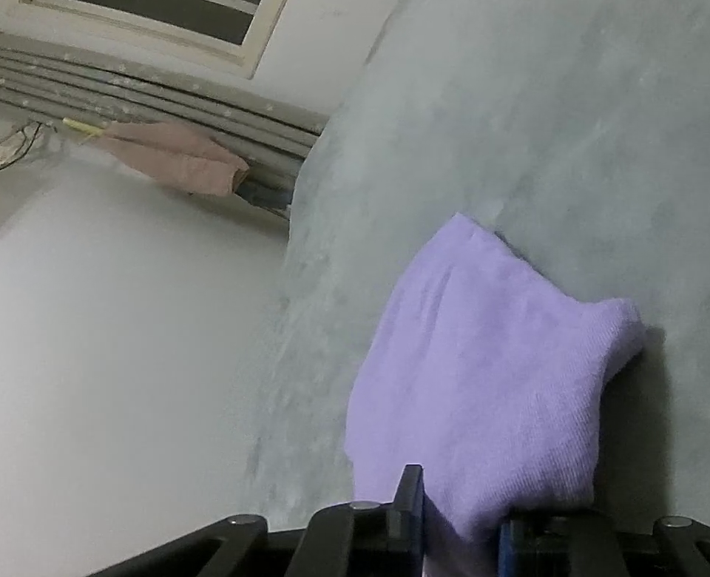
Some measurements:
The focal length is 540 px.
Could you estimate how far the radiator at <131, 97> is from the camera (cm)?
242 centimeters
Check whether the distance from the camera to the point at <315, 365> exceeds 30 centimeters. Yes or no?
Yes
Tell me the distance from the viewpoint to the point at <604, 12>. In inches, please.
10 inches
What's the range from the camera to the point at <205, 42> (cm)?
253 centimeters
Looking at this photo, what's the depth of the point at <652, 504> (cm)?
12 centimeters
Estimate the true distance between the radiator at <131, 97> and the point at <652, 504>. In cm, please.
277 centimeters
